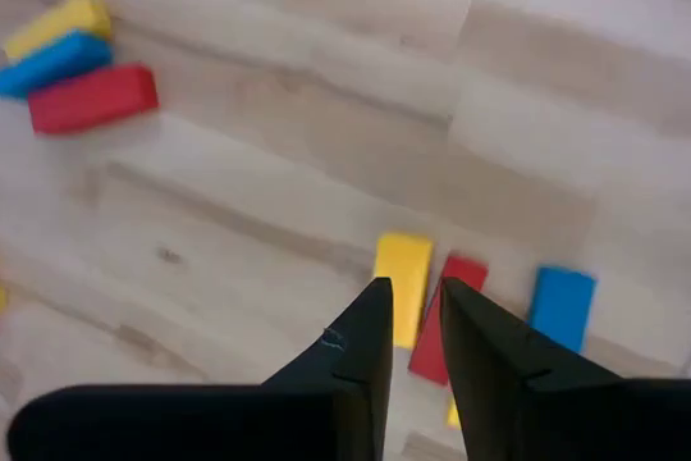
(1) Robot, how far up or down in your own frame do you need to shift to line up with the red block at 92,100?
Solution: Up by 0.038 meters
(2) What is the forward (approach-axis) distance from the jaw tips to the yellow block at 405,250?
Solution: About 0.115 meters
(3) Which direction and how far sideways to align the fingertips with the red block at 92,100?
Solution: Left by 0.209 meters
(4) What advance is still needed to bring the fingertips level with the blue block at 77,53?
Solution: About 0.198 meters
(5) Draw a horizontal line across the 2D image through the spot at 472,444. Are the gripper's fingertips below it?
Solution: No
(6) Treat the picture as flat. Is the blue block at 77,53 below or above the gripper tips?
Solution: Above
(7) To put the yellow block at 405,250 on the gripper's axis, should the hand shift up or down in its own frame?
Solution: Down
